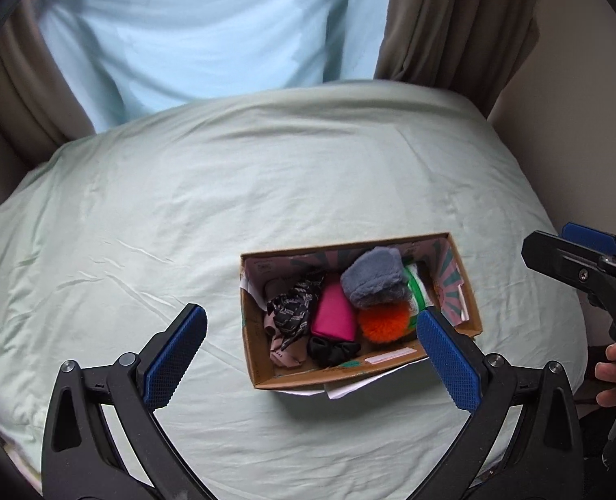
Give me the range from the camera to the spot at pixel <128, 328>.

34.3 centimetres

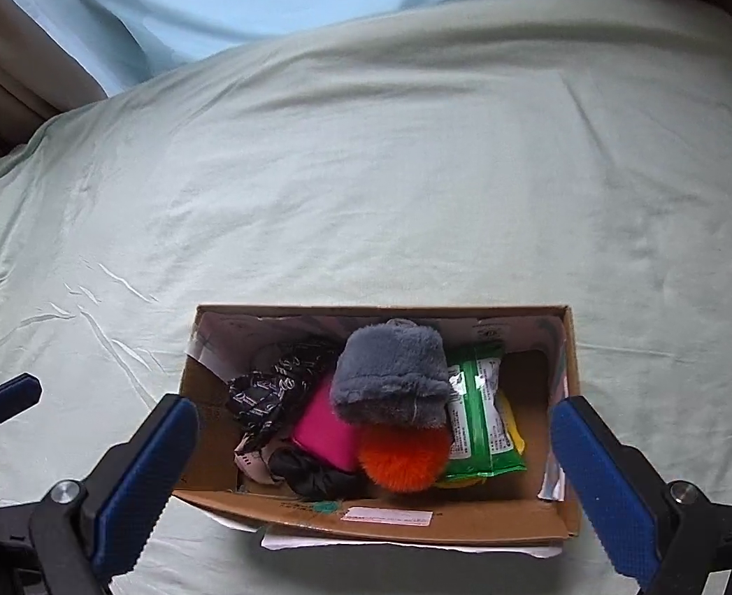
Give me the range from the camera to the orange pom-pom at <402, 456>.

29.4 centimetres

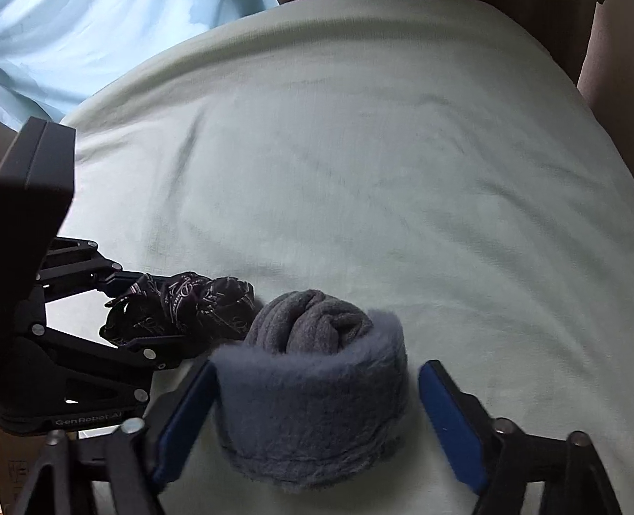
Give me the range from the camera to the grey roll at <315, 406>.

7.9 centimetres

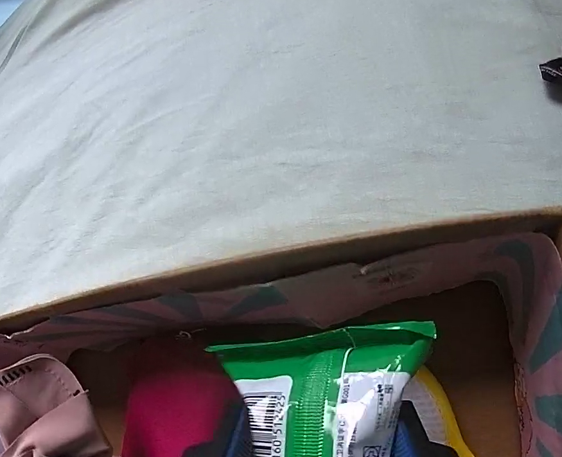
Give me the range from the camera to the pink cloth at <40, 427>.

12.7 centimetres

